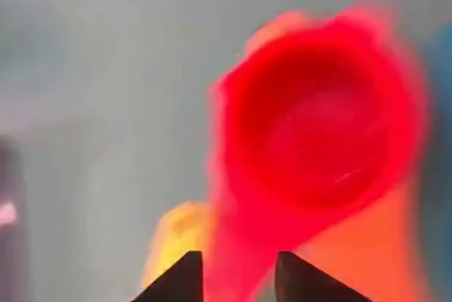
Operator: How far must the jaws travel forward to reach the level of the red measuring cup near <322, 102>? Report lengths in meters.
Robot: Something like 0.074 m.
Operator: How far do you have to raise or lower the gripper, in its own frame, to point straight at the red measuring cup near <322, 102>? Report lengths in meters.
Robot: It's 0.038 m up.
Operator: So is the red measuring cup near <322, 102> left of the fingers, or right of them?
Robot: Hmm, right.
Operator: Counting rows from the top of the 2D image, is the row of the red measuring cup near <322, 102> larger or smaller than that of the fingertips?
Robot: The row number is smaller for the red measuring cup near <322, 102>.
